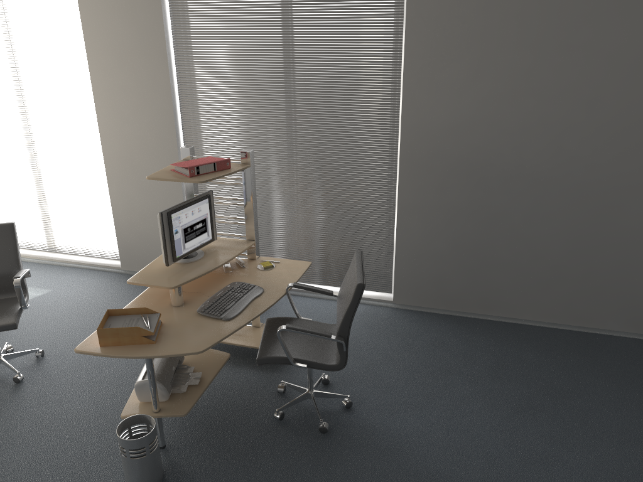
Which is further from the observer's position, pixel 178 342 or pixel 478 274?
pixel 478 274

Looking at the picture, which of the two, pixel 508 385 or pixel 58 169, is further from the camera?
pixel 58 169

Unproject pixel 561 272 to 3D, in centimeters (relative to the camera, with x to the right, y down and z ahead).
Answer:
(193, 26, 449)

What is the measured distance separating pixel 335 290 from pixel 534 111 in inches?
90.7

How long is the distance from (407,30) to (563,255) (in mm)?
2137

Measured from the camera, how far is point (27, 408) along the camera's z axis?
3.78m

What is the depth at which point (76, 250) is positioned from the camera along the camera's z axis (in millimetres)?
5884

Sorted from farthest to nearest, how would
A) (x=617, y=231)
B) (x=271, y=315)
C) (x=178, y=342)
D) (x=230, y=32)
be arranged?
(x=271, y=315) → (x=230, y=32) → (x=617, y=231) → (x=178, y=342)

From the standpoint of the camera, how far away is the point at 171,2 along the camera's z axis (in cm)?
460

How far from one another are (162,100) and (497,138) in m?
2.84

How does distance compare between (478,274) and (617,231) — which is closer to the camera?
(617,231)

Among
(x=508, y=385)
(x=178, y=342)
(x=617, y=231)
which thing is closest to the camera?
(x=178, y=342)

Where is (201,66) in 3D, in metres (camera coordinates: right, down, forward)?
(-1.02, -1.49, 4.73)

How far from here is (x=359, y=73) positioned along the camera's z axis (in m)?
4.40

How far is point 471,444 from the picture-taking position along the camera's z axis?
11.2 ft

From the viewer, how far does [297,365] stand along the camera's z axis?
332 centimetres

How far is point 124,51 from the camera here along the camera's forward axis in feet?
15.8

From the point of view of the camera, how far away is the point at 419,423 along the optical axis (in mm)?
3595

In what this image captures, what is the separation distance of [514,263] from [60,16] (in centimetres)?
446

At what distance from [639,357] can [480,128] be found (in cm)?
213

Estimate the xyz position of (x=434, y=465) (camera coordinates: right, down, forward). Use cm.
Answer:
(66, 132, 327)

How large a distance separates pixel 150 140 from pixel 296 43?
1.63 meters

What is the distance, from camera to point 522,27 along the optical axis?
3.91 m
